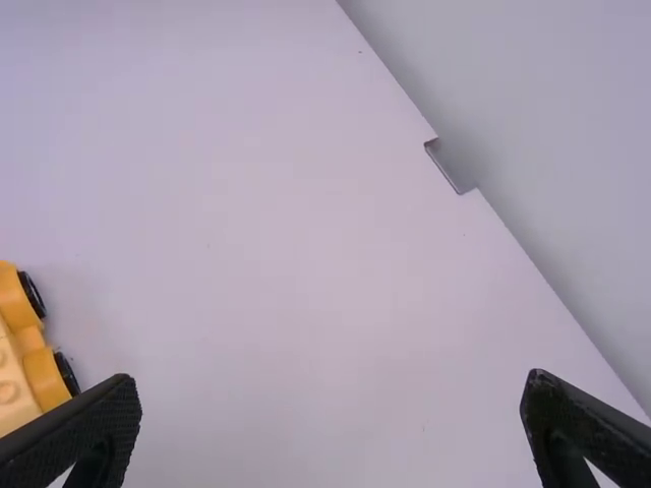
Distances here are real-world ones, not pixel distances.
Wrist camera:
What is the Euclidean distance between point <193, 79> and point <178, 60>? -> about 2.2cm
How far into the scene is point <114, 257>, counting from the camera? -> about 24.6cm
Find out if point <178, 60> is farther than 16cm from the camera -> yes
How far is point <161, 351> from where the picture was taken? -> about 23.4cm
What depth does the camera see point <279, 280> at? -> about 28.2cm
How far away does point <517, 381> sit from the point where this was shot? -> about 32.4cm
